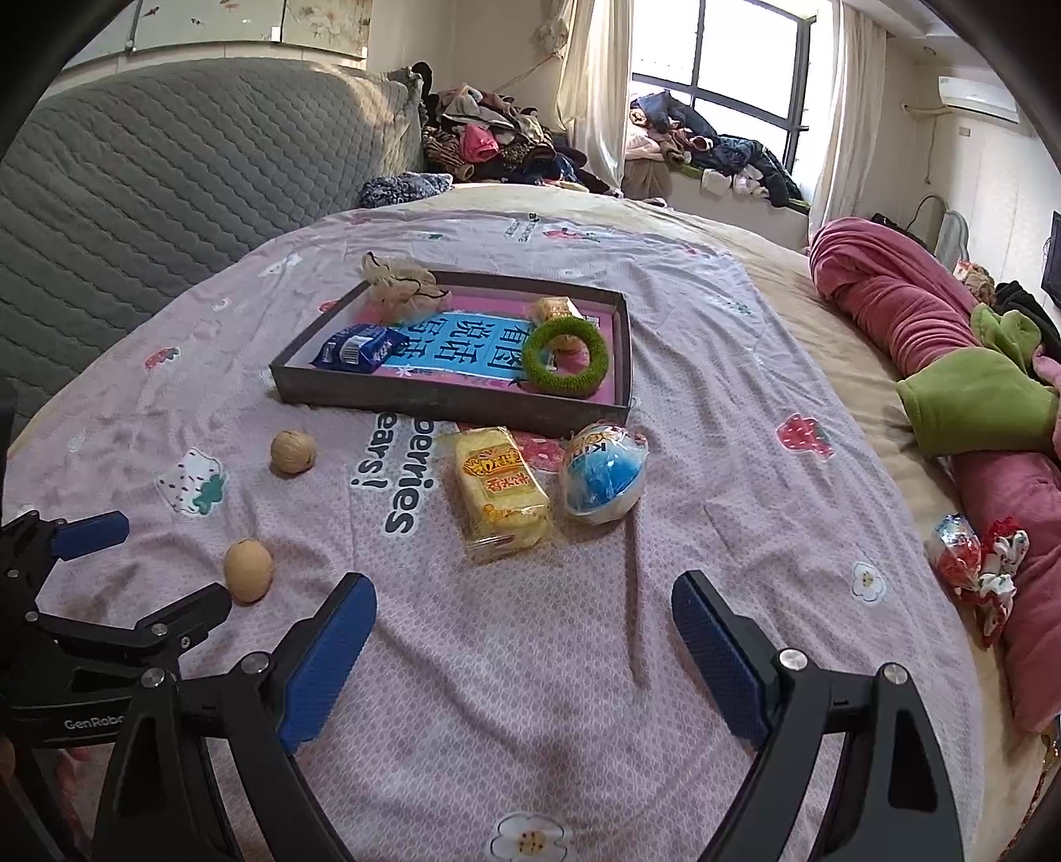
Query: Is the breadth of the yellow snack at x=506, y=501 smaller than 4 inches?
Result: Yep.
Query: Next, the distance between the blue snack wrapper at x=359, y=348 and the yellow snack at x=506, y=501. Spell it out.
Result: Eight inches.
